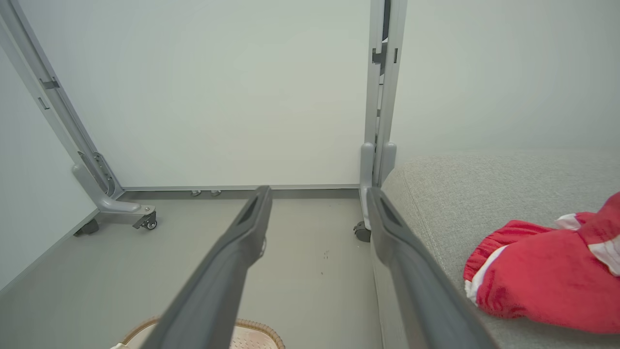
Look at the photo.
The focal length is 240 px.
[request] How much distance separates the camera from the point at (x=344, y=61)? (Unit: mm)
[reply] The camera is 626 mm from the point at (x=344, y=61).
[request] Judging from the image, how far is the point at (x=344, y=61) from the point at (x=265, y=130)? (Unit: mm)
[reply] 307 mm or so.
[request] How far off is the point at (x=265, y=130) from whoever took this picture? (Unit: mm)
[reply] Looks like 748 mm.
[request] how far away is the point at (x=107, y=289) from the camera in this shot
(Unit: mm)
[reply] 642 mm, roughly.
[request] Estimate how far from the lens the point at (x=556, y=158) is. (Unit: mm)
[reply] Looks like 364 mm.
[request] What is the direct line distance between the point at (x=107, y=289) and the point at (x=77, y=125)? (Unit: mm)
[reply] About 548 mm, straight-line.
